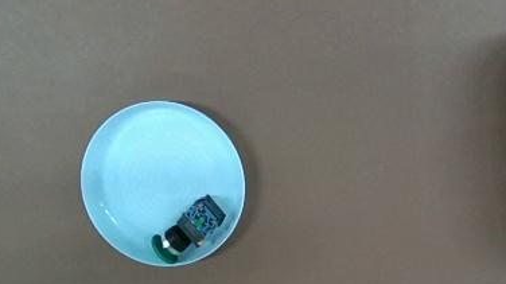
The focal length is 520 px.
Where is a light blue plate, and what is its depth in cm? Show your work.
Pixel: (159, 155)
Edges: (106, 239), (218, 127)
Span in pixels = √((218 − 106)² + (239 − 127)²) = 158 px
Physical span ≈ 18.0 cm
Depth = focal length × physical span ÷ span in pixels = 520 × 18.0 ÷ 158 = 59.2 cm
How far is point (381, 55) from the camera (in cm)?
55.4
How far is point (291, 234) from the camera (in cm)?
58.5
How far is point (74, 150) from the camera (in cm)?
59.5
